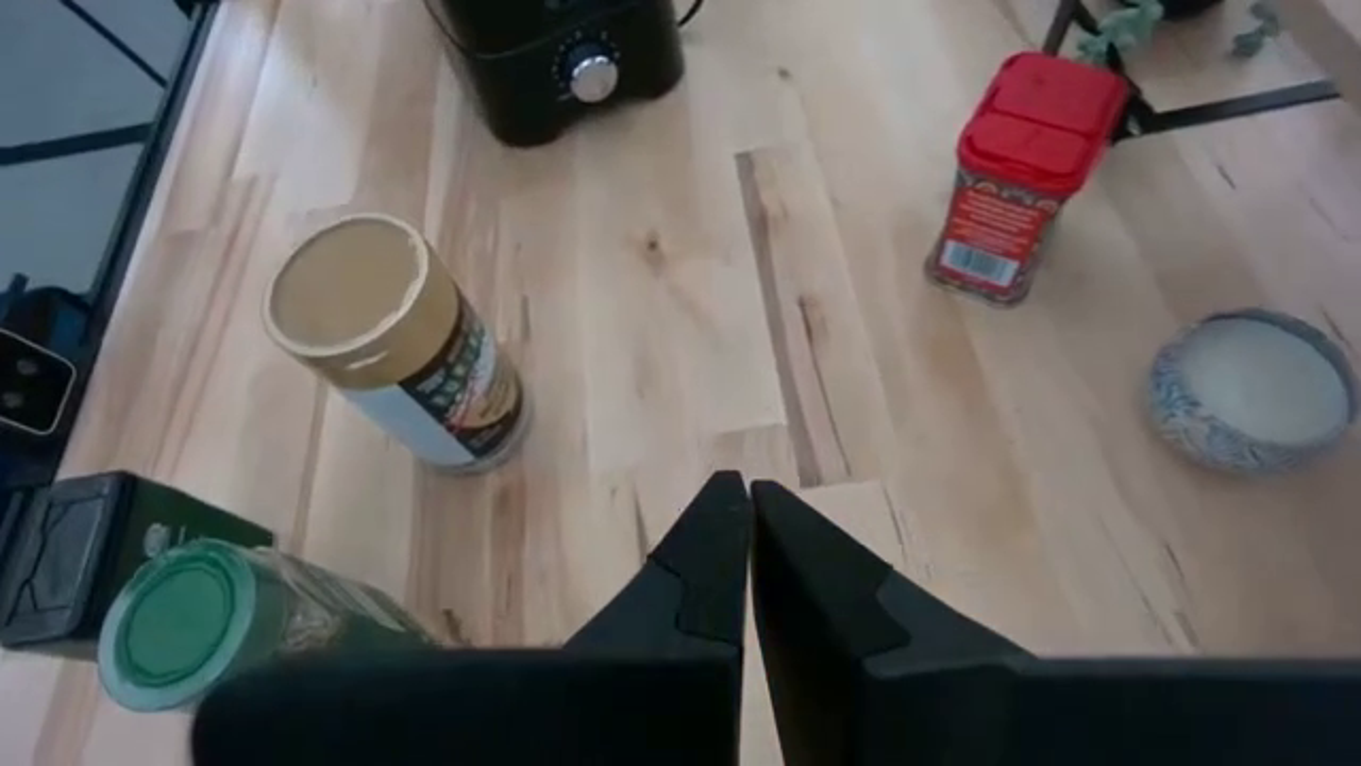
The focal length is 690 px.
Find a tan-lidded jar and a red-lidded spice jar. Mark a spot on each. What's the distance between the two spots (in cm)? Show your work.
Tan-lidded jar: at (371, 318), depth ≈ 22.8 cm
Red-lidded spice jar: at (1043, 126), depth ≈ 25.6 cm
Gap in the image plane ≈ 25.0 cm
Depth gap = 25.6 − 22.8 = 2.8 cm
Straight-line distance = √(gap in the image plane² + depth gap²) = √(25.0² + 2.8²) = 25.2 cm
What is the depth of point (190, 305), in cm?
38.2
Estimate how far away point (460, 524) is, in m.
0.30
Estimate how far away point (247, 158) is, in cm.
43.5
